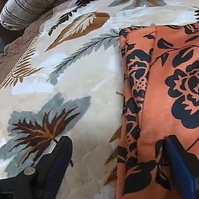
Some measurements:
how far away is the cream leaf-print blanket at (x=64, y=78) from the camera in this shot
=> 269 mm.
how far away is pixel (x=29, y=23) from the camera in this shot
=> 573 mm.
how far away is pixel (x=39, y=137) from the camera in this shot
=> 204 mm.
how far away is pixel (x=185, y=192) from the camera in this shot
=> 65 mm.
